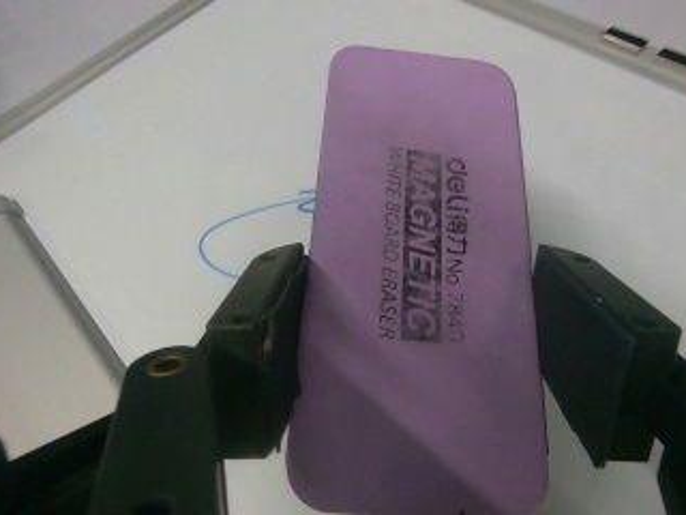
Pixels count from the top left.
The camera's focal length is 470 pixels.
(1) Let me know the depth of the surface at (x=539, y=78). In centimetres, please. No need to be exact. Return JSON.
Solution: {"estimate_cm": 20}
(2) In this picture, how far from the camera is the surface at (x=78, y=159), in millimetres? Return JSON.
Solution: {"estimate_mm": 240}
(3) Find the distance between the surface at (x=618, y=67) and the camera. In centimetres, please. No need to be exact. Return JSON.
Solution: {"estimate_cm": 20}
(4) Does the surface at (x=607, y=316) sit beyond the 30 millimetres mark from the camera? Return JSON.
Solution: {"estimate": true}
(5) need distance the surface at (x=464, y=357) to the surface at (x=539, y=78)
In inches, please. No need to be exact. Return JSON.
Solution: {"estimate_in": 7}
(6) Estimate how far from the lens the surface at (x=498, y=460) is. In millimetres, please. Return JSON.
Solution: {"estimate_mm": 80}
